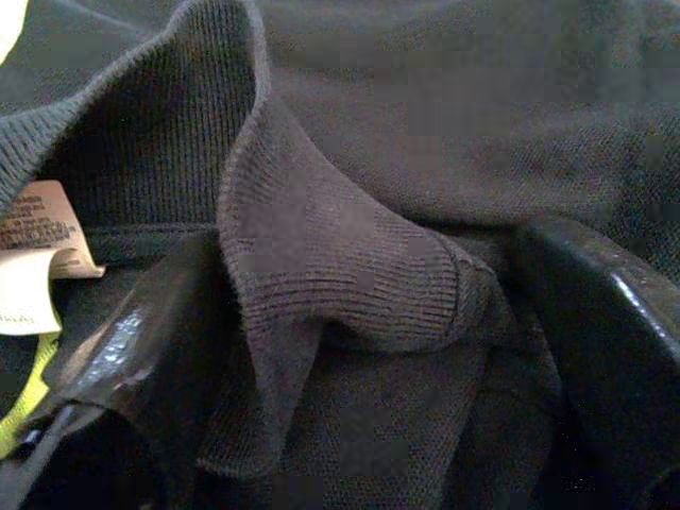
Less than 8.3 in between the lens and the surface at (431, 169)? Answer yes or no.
yes

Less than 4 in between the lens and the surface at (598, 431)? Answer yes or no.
yes

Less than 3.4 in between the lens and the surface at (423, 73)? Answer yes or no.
no

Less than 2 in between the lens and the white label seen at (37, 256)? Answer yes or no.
no

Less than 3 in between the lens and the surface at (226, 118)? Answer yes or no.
no

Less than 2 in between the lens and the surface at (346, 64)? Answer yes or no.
no

